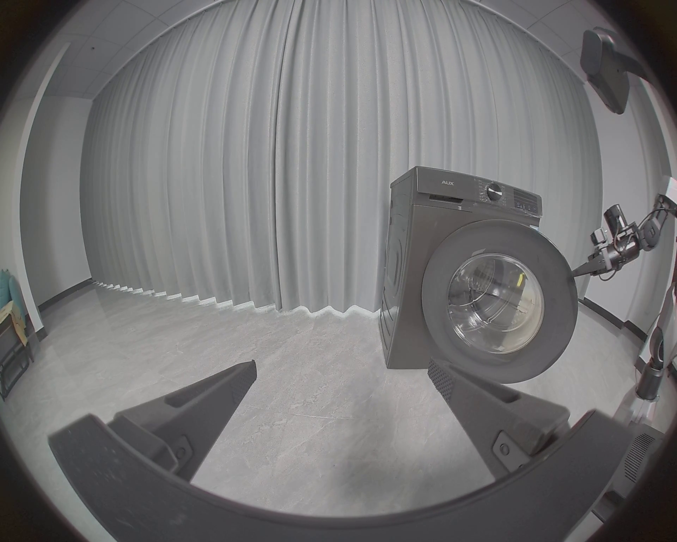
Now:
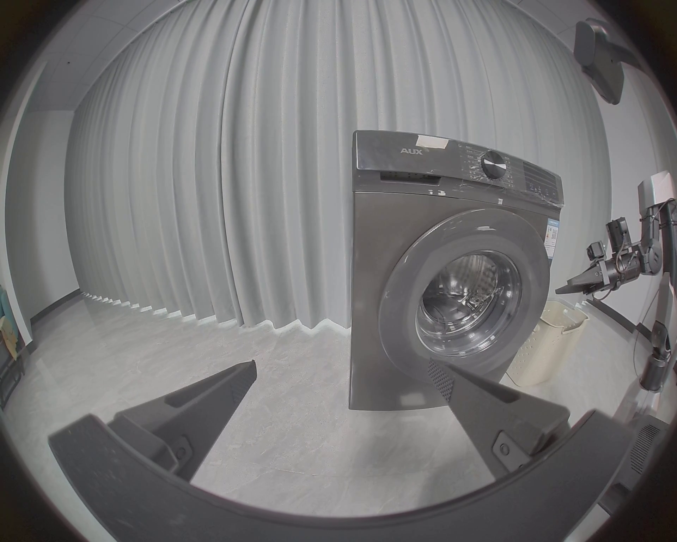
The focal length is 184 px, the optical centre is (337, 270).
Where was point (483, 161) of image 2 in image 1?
[488, 189]
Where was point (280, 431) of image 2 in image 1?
[334, 389]
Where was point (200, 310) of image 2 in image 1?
[237, 296]
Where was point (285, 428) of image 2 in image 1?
[338, 387]
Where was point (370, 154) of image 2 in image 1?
[424, 182]
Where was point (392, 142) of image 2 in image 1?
[437, 176]
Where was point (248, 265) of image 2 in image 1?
[291, 256]
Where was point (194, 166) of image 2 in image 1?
[246, 165]
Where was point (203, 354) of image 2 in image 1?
[247, 334]
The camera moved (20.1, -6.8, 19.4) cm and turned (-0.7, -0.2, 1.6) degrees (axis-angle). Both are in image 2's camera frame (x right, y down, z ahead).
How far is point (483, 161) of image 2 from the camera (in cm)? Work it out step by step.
Match in image 1: (488, 189)
Lens distortion: too large to triangulate
Depth by eye ≈ 27.1 cm
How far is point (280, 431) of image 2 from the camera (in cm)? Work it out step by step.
Match in image 1: (334, 389)
Lens distortion: too large to triangulate
Depth by eye ≈ 48.8 cm
